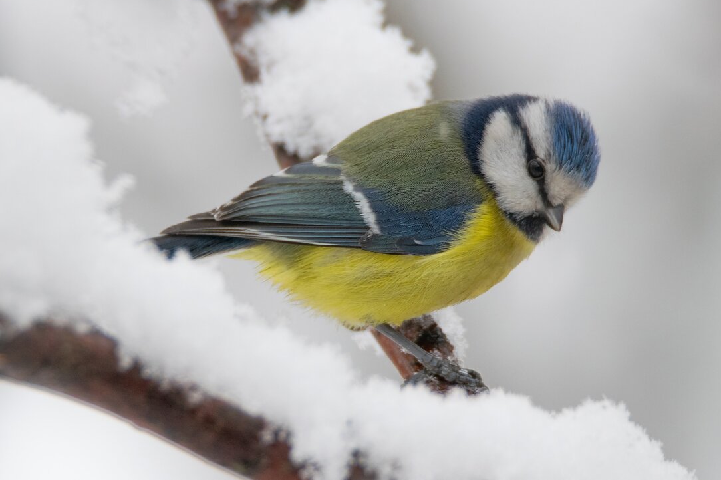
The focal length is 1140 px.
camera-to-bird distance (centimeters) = 25.3
